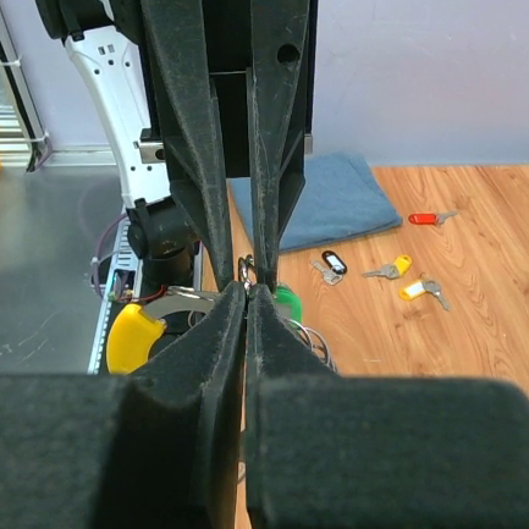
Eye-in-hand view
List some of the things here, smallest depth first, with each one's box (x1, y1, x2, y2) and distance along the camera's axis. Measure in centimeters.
key with yellow tag: [363, 255, 413, 280], 69.8 cm
key with black tag: [323, 250, 348, 276], 69.8 cm
key with red tag: [408, 210, 458, 226], 77.0 cm

